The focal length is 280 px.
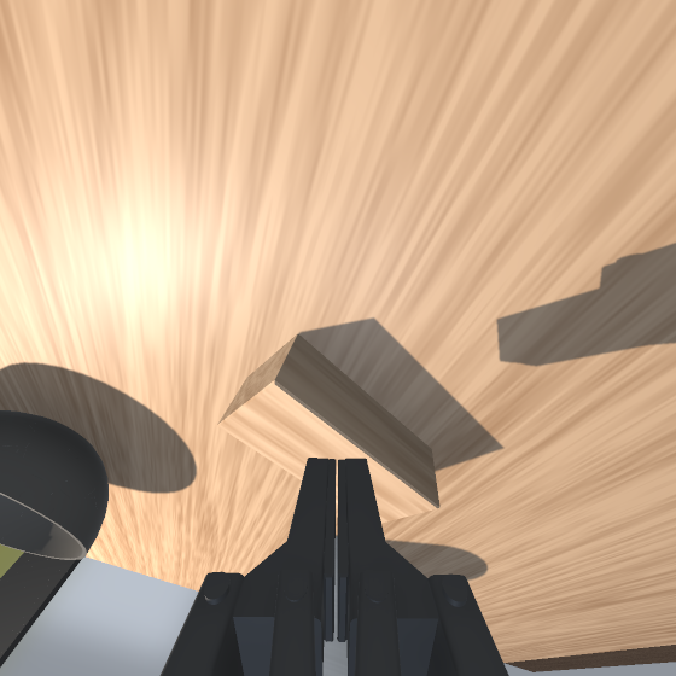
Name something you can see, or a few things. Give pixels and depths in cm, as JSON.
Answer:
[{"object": "bowl", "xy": [50, 488], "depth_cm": 18.1}, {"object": "block", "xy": [331, 427], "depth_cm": 12.1}]

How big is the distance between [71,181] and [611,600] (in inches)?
19.66

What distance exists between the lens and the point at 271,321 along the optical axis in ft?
0.46

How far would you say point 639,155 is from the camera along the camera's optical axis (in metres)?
0.08

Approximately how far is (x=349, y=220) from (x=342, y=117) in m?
0.03

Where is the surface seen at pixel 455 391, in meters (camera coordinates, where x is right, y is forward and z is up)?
(0.062, 0.146, -0.028)

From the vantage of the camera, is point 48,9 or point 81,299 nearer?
point 48,9

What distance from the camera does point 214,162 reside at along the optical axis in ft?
0.34

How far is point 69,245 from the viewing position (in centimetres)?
13.2

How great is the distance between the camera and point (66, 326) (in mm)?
163

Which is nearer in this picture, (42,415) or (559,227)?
(559,227)

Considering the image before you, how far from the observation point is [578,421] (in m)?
0.14

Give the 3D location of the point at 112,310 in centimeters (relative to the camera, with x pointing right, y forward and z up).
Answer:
(-12.3, 15.1, 1.5)

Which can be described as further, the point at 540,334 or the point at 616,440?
the point at 616,440

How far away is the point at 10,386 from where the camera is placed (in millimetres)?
210

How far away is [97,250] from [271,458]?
13.1cm

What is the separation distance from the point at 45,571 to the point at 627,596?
8.244ft

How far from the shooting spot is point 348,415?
132 mm
